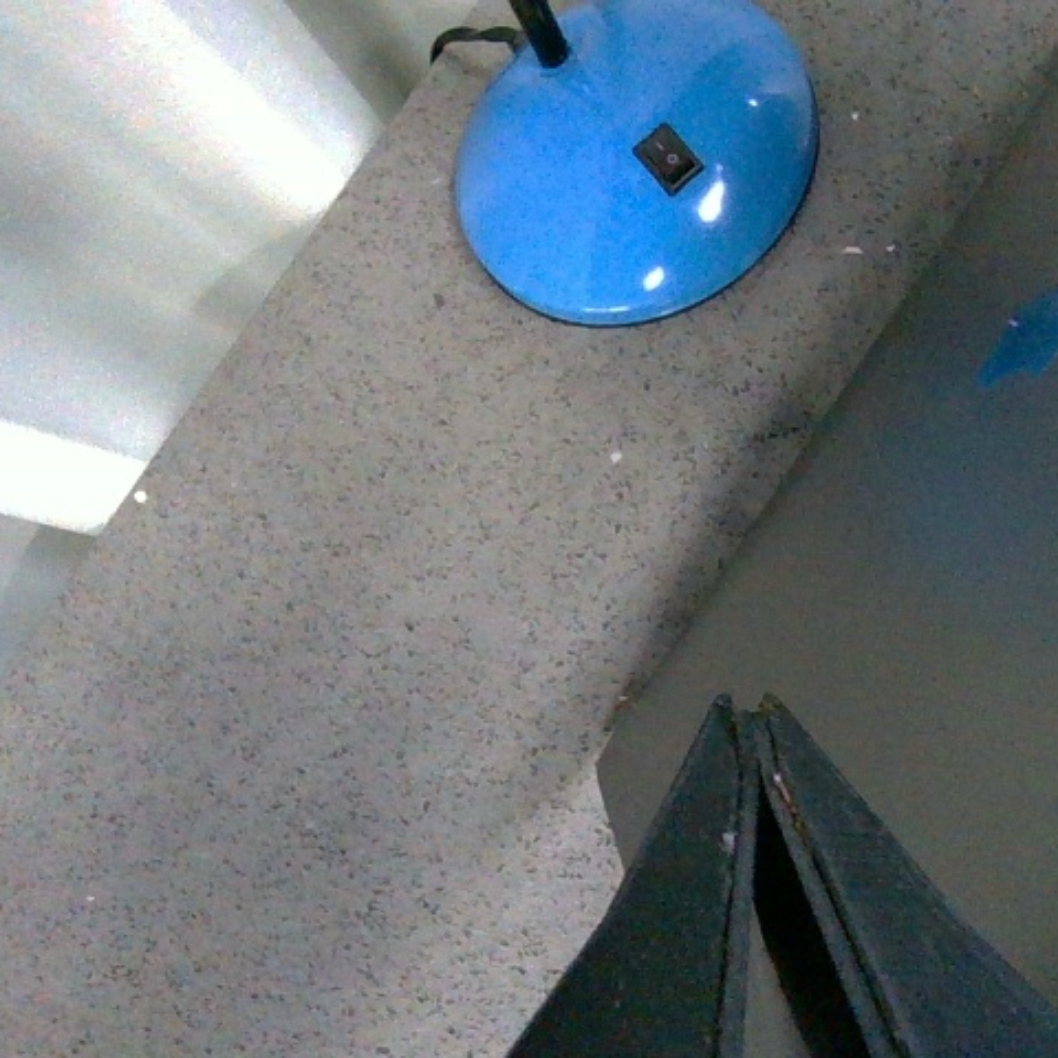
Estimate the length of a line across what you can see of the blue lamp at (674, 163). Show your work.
Real size ≈ 13.7 cm
Edge pixels: (459, 163), (814, 163)
Apparent size = 814 − 459 = 355 px
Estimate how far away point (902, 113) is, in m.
0.31
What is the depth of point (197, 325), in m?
0.38
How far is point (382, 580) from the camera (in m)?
0.32
